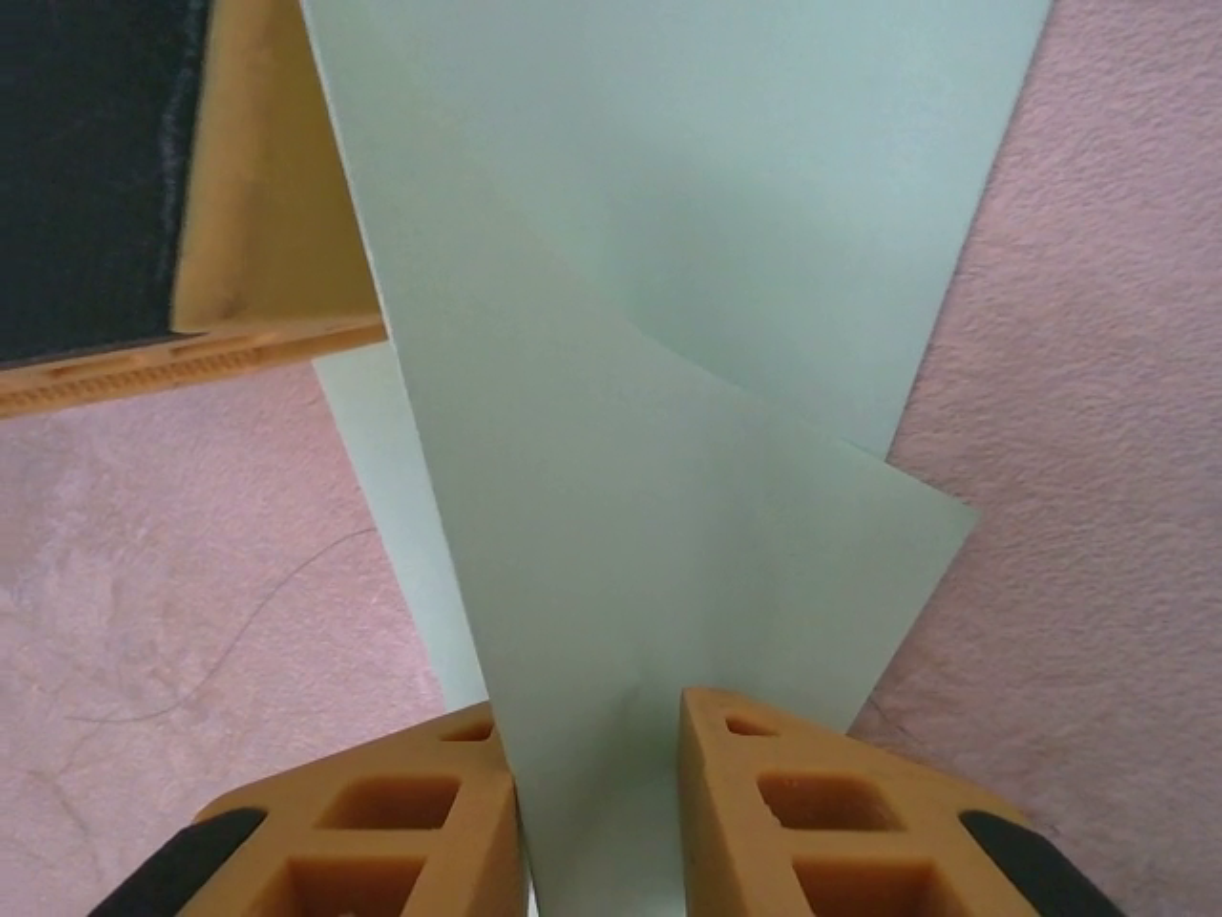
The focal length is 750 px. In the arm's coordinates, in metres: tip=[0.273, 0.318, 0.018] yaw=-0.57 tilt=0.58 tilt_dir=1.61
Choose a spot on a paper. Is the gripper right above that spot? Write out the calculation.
Paper: pixel (655, 533)
Going straight down, the gripper lands at: (612, 725)
Offset right in the image ≈ 0.007 m
Offset up in the image ≈ 0.025 m
Image right, in the arm's axes = (cos(yaw), sin(yaw)) = (cos(-0.57), sin(-0.57)) = (0.842, -0.540)
Image up, in the arm's axes = (-sin(yaw), cos(yaw)) = (0.540, 0.842)
Move = offset right × image right + offset up × image up = 0.007 × (0.842, -0.540) + 0.025 × (0.540, 0.842) = (0.019, 0.017) m
Target = tip + move = (0.273, 0.318) + (0.019, 0.017) = (0.292, 0.335) m
Length of the move = √(0.019² + 0.017²) = 0.025 m
Lined up (within 0.02 m)? 0.025 ≥ 0.02, so no
